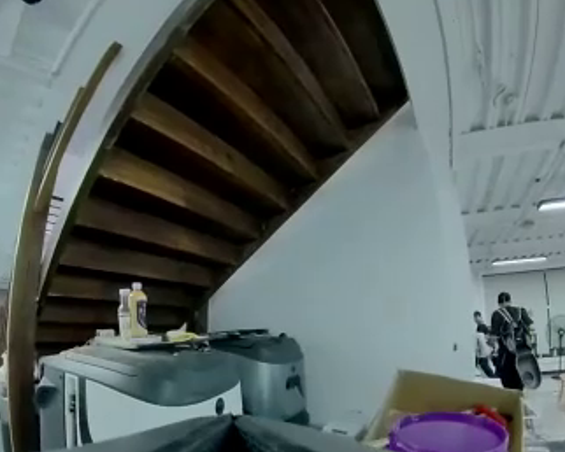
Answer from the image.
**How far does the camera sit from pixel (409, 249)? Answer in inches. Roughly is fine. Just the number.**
59

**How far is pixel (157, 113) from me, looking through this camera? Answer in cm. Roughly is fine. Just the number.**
102

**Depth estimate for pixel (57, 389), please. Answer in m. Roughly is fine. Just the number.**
0.52

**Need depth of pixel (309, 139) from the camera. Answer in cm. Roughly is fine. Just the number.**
166

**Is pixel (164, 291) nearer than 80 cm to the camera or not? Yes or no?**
No.

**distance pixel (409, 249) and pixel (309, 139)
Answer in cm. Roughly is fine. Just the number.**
87

